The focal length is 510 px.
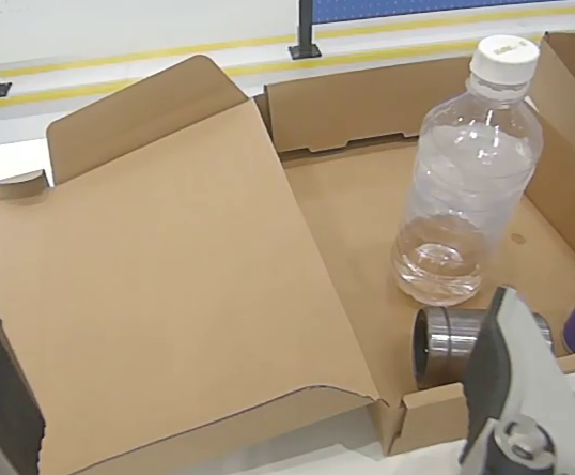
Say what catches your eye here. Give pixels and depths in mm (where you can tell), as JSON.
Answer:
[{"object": "clear bottle", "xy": [467, 190]}, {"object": "metal sleeve", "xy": [440, 345], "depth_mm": 304}]

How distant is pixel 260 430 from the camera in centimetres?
26.9

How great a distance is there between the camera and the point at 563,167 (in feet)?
1.362

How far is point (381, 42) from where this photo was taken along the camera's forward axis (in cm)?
240.4

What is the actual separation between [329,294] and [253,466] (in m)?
0.113

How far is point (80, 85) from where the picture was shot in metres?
2.188

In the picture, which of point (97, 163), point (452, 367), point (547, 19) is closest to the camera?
point (452, 367)

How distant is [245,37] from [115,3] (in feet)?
1.902

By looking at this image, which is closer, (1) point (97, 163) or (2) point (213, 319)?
(2) point (213, 319)

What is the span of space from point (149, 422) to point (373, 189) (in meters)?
0.288

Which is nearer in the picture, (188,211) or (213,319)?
(213,319)

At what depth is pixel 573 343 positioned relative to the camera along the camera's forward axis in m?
0.348

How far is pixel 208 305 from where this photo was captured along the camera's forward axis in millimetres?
321

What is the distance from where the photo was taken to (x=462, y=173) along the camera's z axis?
0.975 feet

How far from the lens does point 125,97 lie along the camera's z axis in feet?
1.475

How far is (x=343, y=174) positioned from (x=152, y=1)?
2.002 meters

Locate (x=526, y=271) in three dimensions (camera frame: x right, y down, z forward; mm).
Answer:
(180, 26, 406)

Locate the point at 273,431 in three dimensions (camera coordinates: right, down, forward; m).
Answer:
(-0.008, 0.105, 0.273)
